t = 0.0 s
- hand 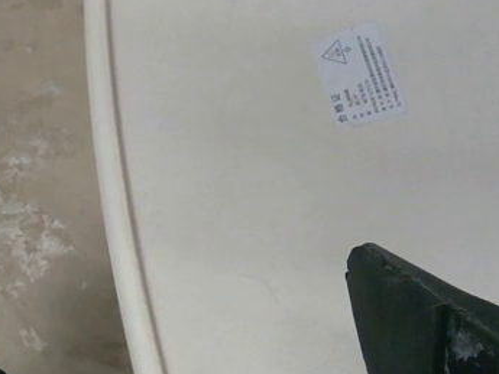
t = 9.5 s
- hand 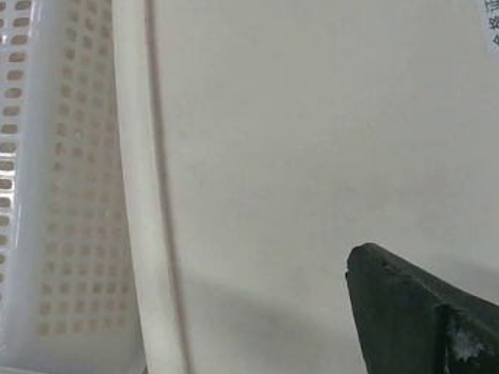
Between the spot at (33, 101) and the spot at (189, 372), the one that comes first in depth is the spot at (189, 372).
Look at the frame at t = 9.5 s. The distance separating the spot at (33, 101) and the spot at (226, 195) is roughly 16.2 centimetres.
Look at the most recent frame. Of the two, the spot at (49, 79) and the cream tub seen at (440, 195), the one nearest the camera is the cream tub seen at (440, 195).
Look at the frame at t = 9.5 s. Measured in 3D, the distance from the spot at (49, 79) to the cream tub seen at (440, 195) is 20.8 centimetres.
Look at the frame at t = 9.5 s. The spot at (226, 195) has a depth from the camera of 19.4 centimetres.
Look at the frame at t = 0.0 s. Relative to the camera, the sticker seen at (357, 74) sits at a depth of 29.3 centimetres.
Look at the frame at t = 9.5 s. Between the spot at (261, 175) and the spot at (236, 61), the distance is 3.8 centimetres.
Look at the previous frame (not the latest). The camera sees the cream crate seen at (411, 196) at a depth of 27.5 centimetres.
